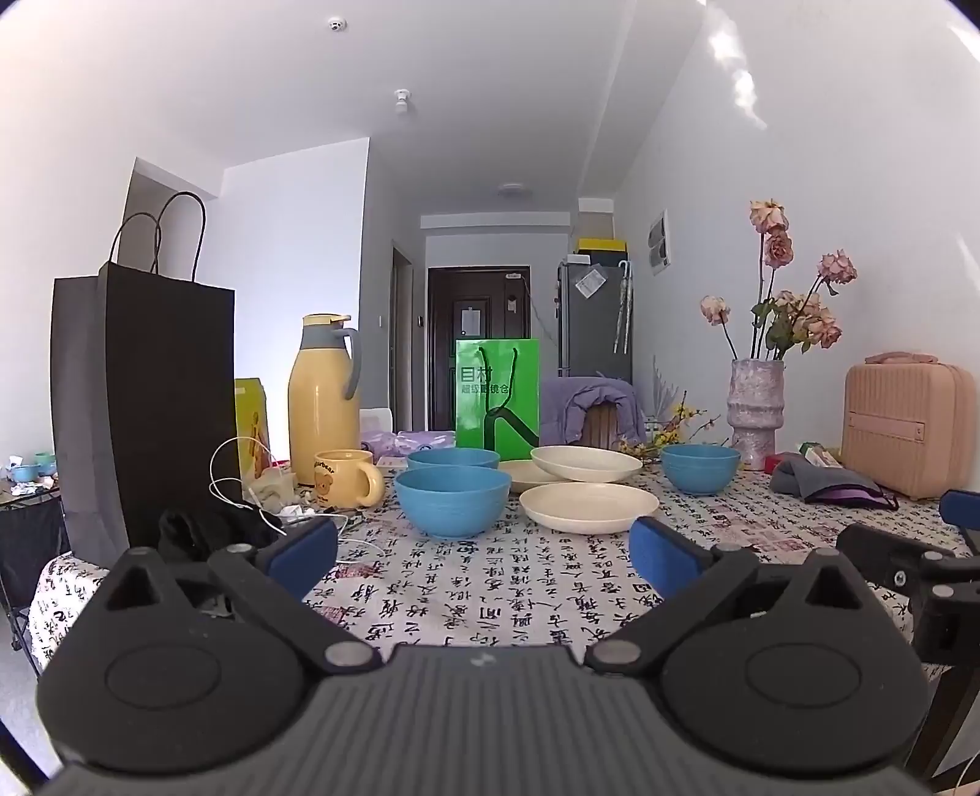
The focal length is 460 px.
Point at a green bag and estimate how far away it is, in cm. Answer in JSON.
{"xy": [498, 377], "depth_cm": 92.2}
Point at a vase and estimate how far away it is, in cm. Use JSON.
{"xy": [757, 401], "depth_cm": 84.0}
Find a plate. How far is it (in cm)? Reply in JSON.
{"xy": [593, 498], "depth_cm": 67.8}
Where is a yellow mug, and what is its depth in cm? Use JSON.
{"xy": [345, 476], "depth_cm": 65.2}
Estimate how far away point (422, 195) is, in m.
4.134
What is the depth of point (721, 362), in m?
1.792
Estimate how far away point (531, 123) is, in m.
2.736
